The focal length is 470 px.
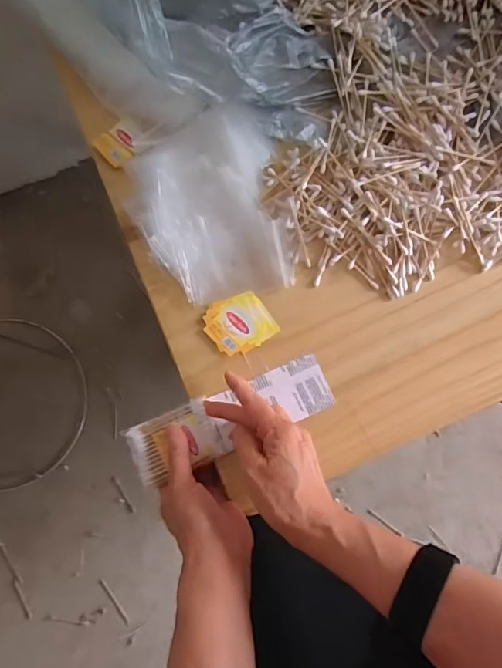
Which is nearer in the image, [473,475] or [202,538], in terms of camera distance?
[202,538]

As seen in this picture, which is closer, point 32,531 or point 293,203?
point 293,203

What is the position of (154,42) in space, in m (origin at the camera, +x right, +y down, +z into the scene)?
(-0.080, -0.242, 0.387)

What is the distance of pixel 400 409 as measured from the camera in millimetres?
433

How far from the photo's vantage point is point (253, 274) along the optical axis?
0.46 m

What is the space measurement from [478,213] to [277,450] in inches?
11.95

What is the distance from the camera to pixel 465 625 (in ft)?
0.86

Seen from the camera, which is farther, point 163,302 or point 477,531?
point 477,531

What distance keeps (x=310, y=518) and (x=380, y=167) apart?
0.33 metres

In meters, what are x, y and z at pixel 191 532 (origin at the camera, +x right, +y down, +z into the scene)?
(-0.046, 0.152, 0.355)

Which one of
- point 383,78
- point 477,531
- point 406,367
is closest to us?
point 406,367

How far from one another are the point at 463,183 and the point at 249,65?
0.24m

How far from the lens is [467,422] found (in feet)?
2.97

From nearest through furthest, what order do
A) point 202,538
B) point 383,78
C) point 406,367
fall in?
point 202,538, point 406,367, point 383,78

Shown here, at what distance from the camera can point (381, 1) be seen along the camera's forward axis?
0.49 meters

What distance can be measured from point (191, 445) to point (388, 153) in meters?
0.34

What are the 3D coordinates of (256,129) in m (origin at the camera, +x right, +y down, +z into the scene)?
(0.006, -0.205, 0.466)

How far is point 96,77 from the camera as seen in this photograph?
0.47m

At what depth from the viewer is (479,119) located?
0.47 m

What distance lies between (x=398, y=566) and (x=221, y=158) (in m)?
0.38

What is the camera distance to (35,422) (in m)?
0.91

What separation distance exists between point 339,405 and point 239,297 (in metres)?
0.14

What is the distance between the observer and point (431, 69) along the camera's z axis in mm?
490
